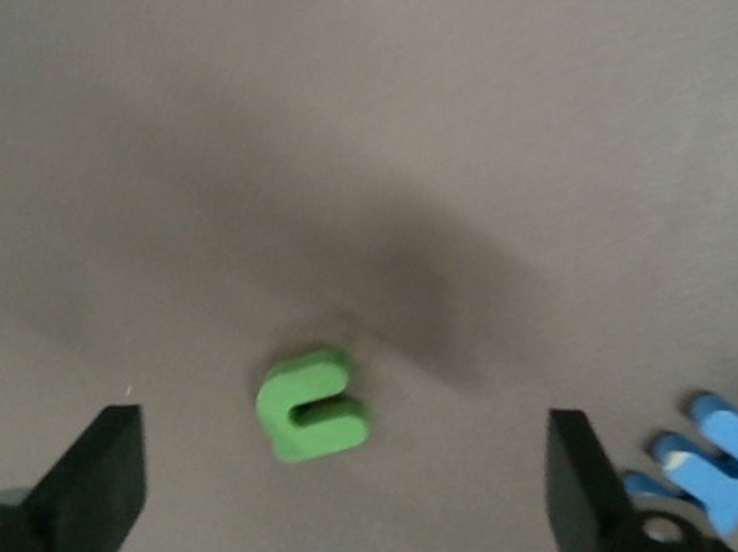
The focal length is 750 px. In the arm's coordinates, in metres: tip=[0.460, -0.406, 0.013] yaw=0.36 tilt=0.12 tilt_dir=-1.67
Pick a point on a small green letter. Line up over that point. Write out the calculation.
Small green letter: pixel (312, 403)
Where the gripper would land: (352, 418)
Offset right in the image ≈ -0.010 m
Offset up in the image ≈ 0.001 m
Image right, in the arm's axes = (cos(yaw), sin(yaw)) = (cos(0.36), sin(0.36)) = (0.936, 0.352)
Image up, in the arm's axes = (-sin(yaw), cos(yaw)) = (-0.352, 0.936)
Move = offset right · image right + offset up · image up = -0.010 · (0.936, 0.352) + 0.001 · (-0.352, 0.936) = (-0.010, -0.003) m
New position = tip + move = (0.460, -0.406) + (-0.010, -0.003) = (0.450, -0.409) m
Distance to move = √((-0.010)² + (-0.003)²) = 0.010 m
Lined up to begin with (within 0.02 m)? 0.010 < 0.02, so yes
